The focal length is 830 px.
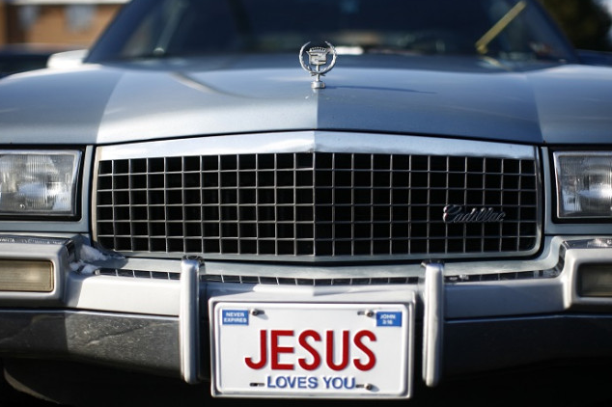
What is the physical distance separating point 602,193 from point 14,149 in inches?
57.9

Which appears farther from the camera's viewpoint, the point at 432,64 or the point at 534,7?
the point at 534,7

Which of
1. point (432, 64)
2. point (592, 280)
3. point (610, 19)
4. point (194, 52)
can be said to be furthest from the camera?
point (610, 19)

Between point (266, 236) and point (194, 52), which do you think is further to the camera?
point (194, 52)

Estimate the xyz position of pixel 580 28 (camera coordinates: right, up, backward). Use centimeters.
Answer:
(1343, 857, -4074)

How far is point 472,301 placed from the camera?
188 cm

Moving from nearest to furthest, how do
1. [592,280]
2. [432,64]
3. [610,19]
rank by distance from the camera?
[592,280] → [432,64] → [610,19]

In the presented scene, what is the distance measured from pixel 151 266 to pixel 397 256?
0.61 meters

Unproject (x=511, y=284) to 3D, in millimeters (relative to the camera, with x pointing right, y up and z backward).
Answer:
(471, -185, -1910)

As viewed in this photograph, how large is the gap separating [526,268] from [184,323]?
83cm

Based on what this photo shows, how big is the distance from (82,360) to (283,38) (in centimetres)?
178

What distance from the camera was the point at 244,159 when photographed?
2.02 metres

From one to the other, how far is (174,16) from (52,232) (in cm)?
174

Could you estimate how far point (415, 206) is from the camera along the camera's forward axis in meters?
2.05

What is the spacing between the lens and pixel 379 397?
1868mm

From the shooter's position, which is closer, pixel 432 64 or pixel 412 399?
pixel 412 399

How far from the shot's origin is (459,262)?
205cm

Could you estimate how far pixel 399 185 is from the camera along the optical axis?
2.03 meters

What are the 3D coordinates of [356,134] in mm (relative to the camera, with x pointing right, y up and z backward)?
(121, 165, -1996)

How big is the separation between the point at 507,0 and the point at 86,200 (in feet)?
7.37

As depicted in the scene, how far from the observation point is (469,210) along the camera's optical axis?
2052 millimetres

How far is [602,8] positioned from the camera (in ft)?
141

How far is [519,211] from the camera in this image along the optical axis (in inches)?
81.5
